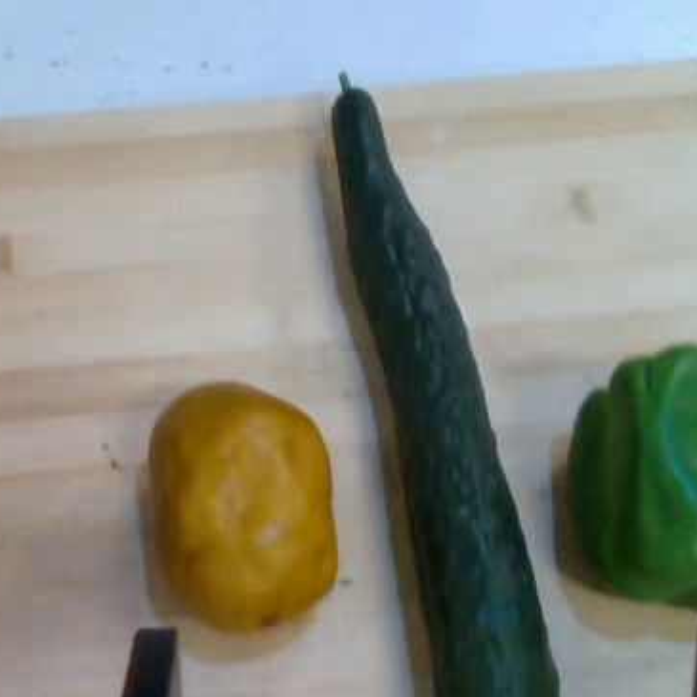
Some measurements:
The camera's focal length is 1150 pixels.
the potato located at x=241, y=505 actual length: 9 centimetres
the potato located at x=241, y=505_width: 6 centimetres
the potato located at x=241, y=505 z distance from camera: 37 centimetres
